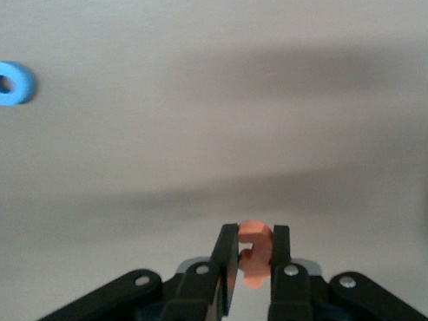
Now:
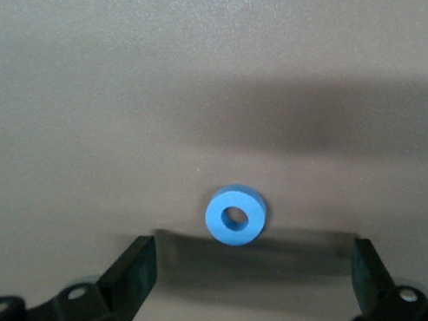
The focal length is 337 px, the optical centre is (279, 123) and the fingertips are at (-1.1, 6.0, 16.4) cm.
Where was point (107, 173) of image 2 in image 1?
out of view
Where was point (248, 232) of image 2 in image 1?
[12, 95]
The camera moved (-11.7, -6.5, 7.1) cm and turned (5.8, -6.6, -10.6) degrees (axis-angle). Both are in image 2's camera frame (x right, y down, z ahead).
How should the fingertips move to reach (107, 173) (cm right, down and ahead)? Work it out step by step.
Match in image 1: out of view, so can't triangulate
Depth by eye ≈ 14.6 cm
Right of the camera = (x - centre x) * depth / focal length = (107 - 279) * 14.6 / 337 = -7.5 cm
Down from the camera = (y - centre y) * depth / focal length = (173 - 123) * 14.6 / 337 = 2.2 cm
From the fingertips = (right, down, depth) - fingertips = (-7.5, 2.2, 14.6) - (-1.1, 6.0, 16.4) = (-6.4, -3.8, -1.8) cm
Between the fingers? no
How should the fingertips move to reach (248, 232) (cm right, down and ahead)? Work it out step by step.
Match in image 1: (12, 95)
Lens distortion: small
With the camera's turn undone = (12, 95) rotated by (-5.8, 6.6, 10.6) degrees = (78, 89)
Parallax in x = 78 - 248 = -170 px
Pixels from centre = 78 - 279 = -201 px
Depth = (focal length * move right - pixels from centre * move ahead) / parallax = (337 * (-11.7) - (-201) * 7.1) / (-170) = (-3942.9 - (-1427.1)) / (-170) = -2515.8 / (-170) = 14.8 cm
Right of the camera = (x - centre x) * depth / focal length = (248 - 279) * 14.8 / 337 = -1.4 cm
Down from the camera = (y - centre y) * depth / focal length = (232 - 123) * 14.8 / 337 = 4.8 cm
From the fingertips = (right, down, depth) - fingertips = (-1.4, 4.8, 14.8) - (-1.1, 6.0, 16.4) = (-0.3, -1.2, -1.6) cm
Between the fingers? maybe
